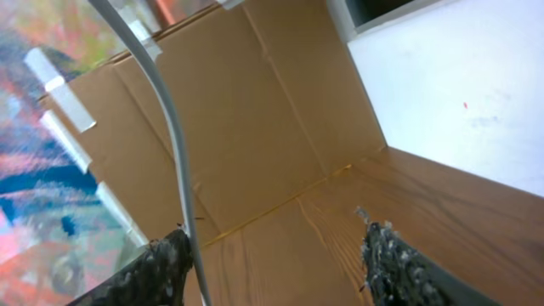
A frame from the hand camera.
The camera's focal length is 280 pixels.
### Is the camera more than 25 cm away from the surface at (290, 268)? Write 1 for yes and 0 for no.
1

### What's the depth of the surface at (417, 206) in this frame? Roughly is fine. Tell me briefly.
Estimated at 58 cm.

### Am I right that the surface at (112, 243) is closer to the camera than the surface at (427, 254), or not? Write 1 for yes and 0 for no.
0

### Of the surface at (382, 140) and the surface at (175, 96), which sits deeper in the scene? Tell me briefly.
The farther one is the surface at (382, 140).

### What depth does the camera see the surface at (510, 59) at? Roughly is fine. Tell me briefly.
Maybe 40 cm.

